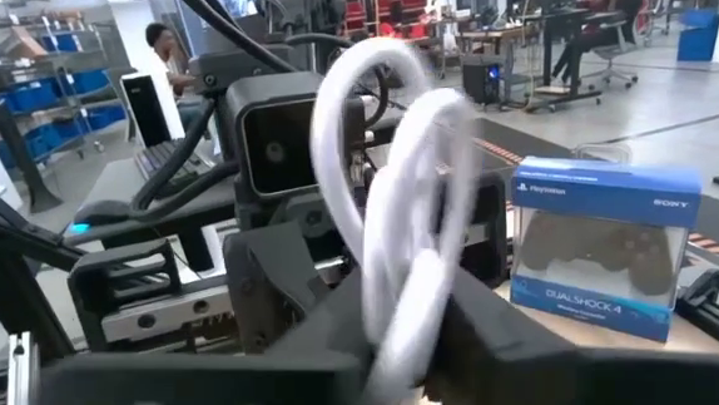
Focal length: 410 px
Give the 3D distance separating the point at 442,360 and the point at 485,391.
1.8 centimetres

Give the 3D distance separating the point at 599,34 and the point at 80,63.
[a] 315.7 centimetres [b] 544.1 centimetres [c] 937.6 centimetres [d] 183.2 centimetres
[b]

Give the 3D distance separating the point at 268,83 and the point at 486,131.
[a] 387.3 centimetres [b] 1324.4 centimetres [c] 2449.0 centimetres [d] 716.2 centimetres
[a]

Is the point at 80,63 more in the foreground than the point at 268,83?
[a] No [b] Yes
[a]

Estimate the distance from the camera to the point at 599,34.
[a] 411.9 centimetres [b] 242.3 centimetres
[a]

